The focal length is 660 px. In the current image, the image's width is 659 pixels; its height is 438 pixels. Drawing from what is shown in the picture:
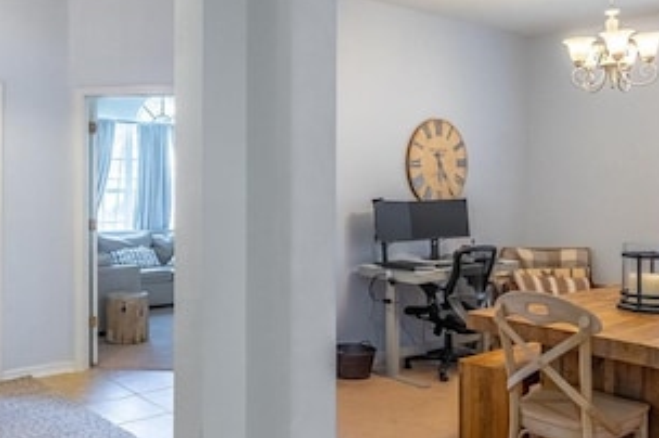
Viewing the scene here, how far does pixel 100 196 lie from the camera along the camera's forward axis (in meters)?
8.71

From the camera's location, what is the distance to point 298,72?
91.4 inches

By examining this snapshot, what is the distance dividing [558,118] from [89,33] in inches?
165

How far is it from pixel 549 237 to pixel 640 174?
3.31 feet

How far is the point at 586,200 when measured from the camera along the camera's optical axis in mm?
6024

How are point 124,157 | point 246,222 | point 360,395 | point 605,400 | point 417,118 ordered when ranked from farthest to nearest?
1. point 124,157
2. point 417,118
3. point 360,395
4. point 605,400
5. point 246,222

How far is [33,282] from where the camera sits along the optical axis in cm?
471

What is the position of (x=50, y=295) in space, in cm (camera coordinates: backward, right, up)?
(-480, -206, -56)

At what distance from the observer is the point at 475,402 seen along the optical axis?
3569 millimetres

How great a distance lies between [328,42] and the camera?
7.87 ft

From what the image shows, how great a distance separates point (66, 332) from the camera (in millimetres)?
4881

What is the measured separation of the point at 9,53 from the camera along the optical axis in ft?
14.7

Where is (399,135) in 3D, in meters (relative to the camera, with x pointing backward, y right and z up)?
(-5.31, 0.56, 0.68)

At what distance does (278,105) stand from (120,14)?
2.95m

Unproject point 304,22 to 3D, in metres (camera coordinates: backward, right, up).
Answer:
(-2.33, -0.09, 0.71)

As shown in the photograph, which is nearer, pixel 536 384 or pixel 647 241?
pixel 536 384

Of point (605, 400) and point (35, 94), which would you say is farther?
point (35, 94)

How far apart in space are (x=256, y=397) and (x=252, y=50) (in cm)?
133

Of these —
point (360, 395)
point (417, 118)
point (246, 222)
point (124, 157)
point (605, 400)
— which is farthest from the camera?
point (124, 157)

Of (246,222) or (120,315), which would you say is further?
(120,315)

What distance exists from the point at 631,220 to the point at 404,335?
7.20ft

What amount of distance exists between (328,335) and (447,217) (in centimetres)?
297

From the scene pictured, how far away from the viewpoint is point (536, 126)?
635cm
